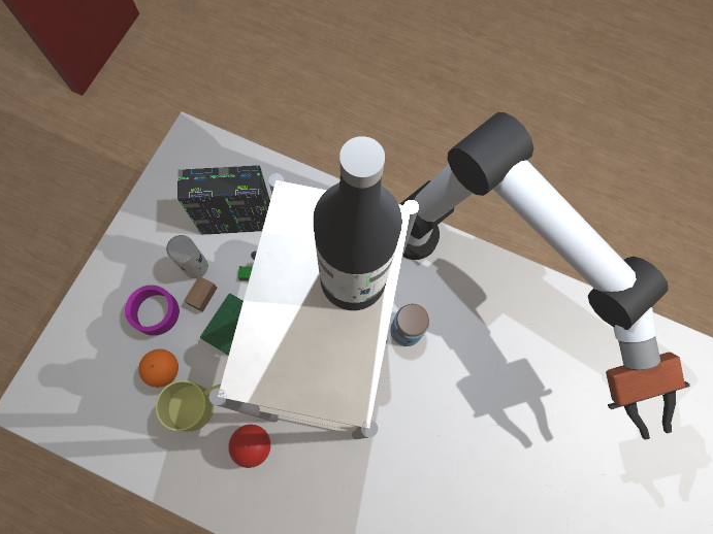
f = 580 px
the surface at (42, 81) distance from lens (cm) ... 229.5
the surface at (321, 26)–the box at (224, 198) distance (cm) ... 157.5
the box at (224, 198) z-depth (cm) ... 109.6
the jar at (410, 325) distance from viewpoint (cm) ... 110.3
